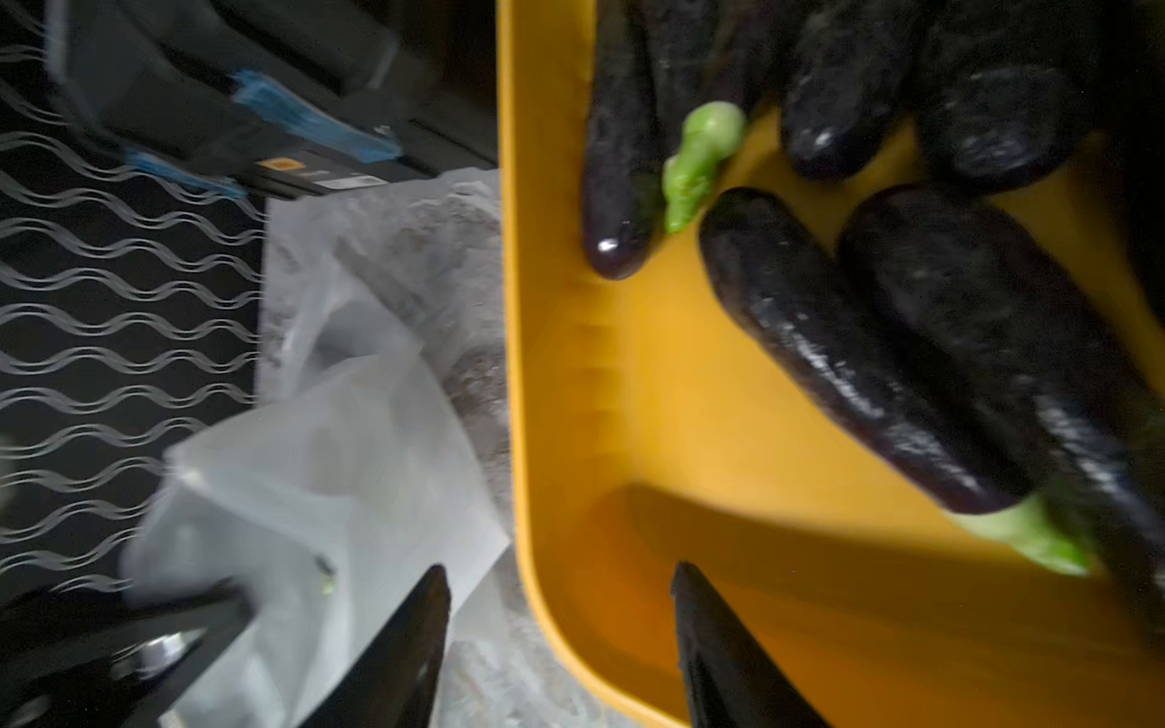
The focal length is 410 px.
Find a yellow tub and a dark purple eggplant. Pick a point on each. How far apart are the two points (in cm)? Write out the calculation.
Yellow tub: pixel (677, 456), depth: about 21.3 cm
Dark purple eggplant: pixel (625, 142), depth: about 19.1 cm
Difference in the image plane: about 14.5 cm
Depth difference = 21.3 - 19.1 = 2.2 cm
Total distance = sqrt(difference in the image plane^2 + depth difference^2) = sqrt(14.5^2 + 2.2^2) = 14.7 cm
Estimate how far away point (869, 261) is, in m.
0.146
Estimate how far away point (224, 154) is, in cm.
31.0
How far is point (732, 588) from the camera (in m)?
0.191
